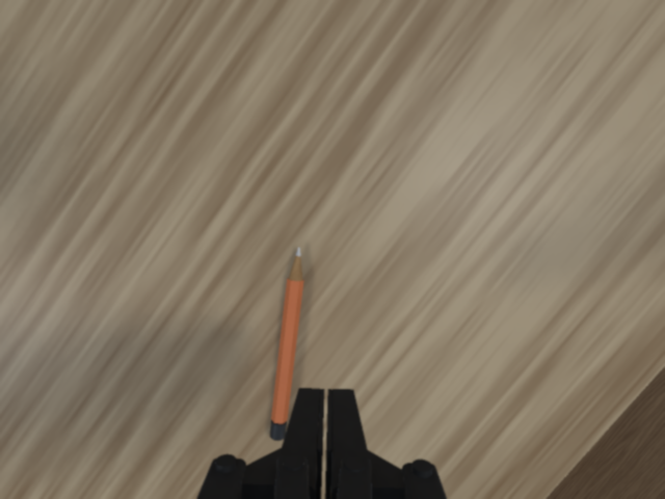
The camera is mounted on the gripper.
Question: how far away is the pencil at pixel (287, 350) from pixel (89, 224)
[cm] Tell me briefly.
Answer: I'd say 12 cm.

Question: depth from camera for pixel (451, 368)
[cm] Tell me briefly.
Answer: Roughly 24 cm from the viewpoint.

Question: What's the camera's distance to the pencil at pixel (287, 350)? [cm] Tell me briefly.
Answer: 23 cm.

